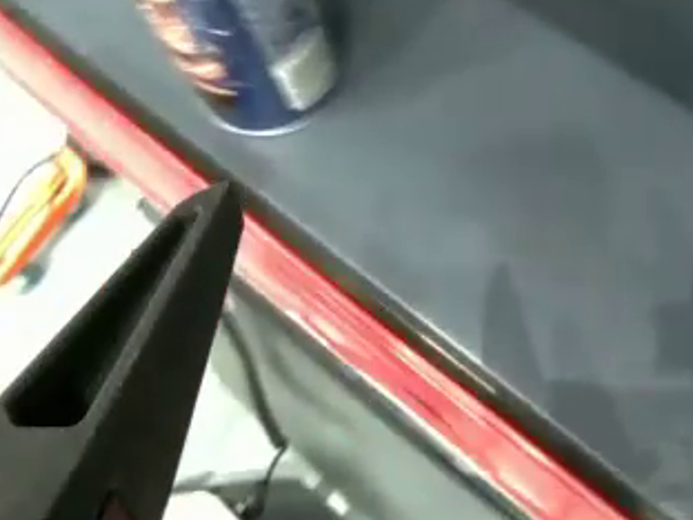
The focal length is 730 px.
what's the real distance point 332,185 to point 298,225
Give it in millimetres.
22 mm.
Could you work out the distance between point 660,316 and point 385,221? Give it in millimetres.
116 mm.
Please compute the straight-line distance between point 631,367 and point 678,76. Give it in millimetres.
130 mm.
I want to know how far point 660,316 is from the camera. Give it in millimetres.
266 mm.
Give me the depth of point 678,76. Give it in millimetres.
295 mm.
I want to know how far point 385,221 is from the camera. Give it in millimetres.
302 mm.
